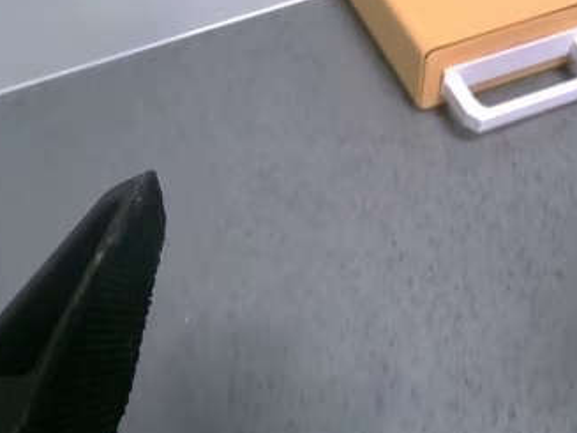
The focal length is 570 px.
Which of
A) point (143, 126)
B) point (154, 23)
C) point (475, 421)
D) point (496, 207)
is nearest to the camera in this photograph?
point (475, 421)

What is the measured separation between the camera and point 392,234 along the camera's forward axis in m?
0.47

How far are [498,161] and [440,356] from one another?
188 millimetres

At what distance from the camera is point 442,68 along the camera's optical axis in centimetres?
48.7

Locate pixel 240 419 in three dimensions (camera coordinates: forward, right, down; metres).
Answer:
(0.408, -0.033, 0.143)

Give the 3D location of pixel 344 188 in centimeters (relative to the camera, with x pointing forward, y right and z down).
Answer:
(50.1, 5.0, -2.5)

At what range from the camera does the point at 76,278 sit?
0.297ft

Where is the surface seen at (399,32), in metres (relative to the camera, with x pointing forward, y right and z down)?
(0.509, 0.101, -0.166)

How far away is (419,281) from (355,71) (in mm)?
238

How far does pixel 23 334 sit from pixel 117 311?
0.02m

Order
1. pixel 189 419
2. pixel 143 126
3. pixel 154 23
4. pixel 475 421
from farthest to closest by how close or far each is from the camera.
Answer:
pixel 154 23 → pixel 143 126 → pixel 189 419 → pixel 475 421

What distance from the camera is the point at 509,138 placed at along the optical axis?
1.665 ft

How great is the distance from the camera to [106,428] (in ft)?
0.30

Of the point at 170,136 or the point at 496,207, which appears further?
the point at 170,136

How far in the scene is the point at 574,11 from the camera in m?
0.48

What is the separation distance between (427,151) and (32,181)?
36.7 centimetres

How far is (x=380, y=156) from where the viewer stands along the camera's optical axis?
0.51m

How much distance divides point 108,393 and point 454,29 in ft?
1.54

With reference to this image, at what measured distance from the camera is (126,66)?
0.62 metres

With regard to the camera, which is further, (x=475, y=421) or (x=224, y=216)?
(x=224, y=216)

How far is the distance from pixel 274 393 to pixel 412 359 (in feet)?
0.34

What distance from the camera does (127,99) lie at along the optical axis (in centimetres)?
59.0

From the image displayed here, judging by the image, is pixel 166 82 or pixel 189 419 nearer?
pixel 189 419
